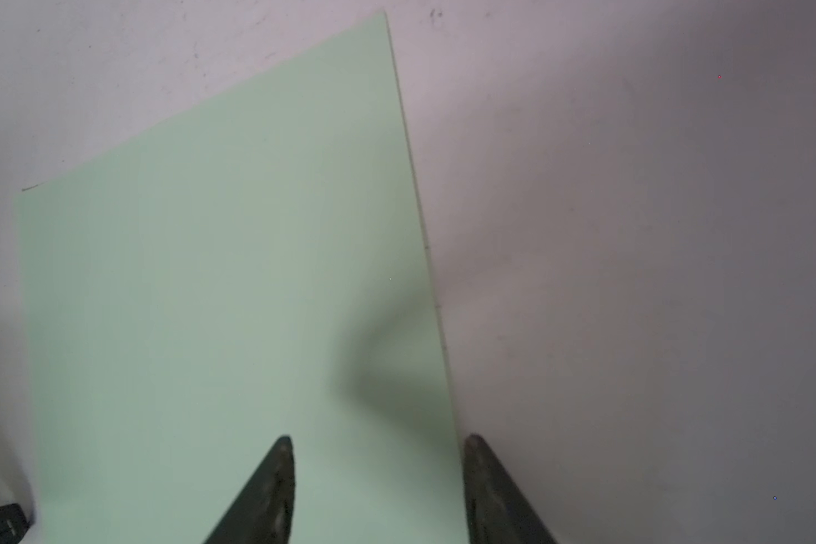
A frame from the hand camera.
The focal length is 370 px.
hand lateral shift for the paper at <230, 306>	left by 4.9 cm
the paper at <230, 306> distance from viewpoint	12.7 cm
